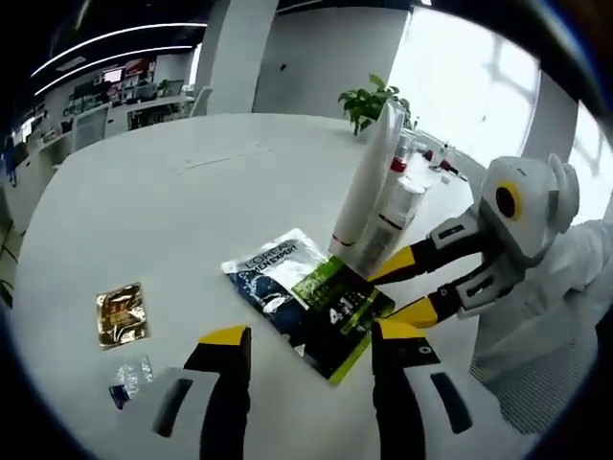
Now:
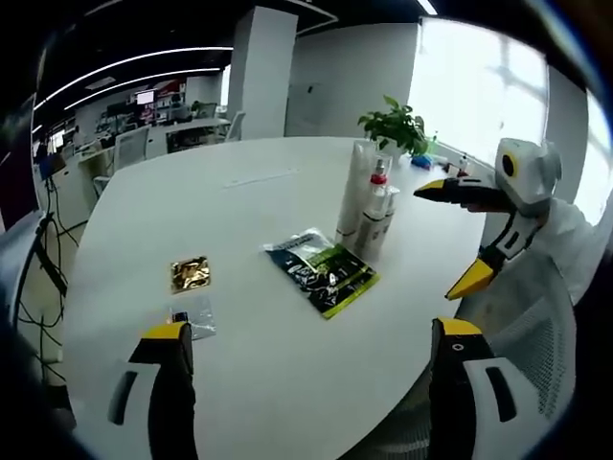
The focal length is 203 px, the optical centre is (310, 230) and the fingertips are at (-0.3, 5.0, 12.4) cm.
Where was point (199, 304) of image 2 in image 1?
[135, 370]
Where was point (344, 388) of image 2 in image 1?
out of view
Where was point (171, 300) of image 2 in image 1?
[102, 362]
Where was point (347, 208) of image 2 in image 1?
[353, 207]
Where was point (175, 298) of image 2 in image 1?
[107, 358]
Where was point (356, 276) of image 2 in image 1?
[365, 308]
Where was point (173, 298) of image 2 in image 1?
[104, 358]
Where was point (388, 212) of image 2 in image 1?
[413, 215]
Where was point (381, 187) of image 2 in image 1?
[409, 178]
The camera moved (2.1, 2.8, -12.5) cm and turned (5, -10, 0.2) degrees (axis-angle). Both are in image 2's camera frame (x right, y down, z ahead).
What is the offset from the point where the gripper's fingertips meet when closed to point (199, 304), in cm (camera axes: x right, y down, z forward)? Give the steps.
Match in image 1: (135, 370)
Lens distortion: too large to triangulate
Depth by eye ≈ 22.9 cm
Right of the camera ≈ -14.8 cm
Down from the camera ≈ 9.9 cm
From the fingertips = (right, down, depth) - fingertips = (-14.8, 9.9, 22.9) - (-0.3, 5.0, 12.4) = (-14.5, 4.9, 10.5) cm
Would the fingertips close on that exact spot? no
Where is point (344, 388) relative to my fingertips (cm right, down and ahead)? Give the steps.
Match in image 1: out of view, so can't triangulate
Depth by eye ≈ 16.6 cm
Right of the camera ≈ 3.6 cm
Down from the camera ≈ 17.0 cm
From the fingertips = (right, down, depth) - fingertips = (3.6, 17.0, 16.6) - (-0.3, 5.0, 12.4) = (3.9, 12.0, 4.2) cm
Would the fingertips close on that exact spot? no
